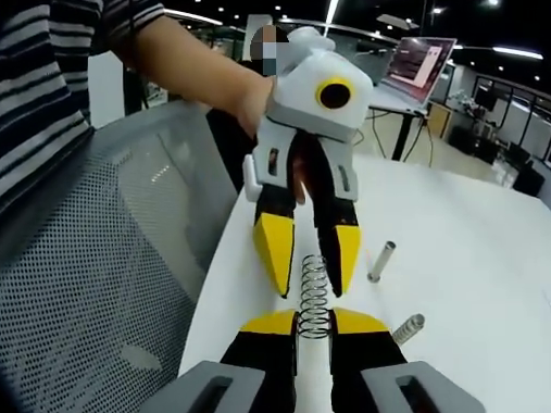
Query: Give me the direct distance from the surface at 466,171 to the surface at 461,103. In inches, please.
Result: about 80.4 in
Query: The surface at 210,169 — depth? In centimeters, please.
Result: about 33.2 cm
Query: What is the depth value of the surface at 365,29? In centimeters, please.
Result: about 405.5 cm
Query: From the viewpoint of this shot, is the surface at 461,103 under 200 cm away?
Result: no
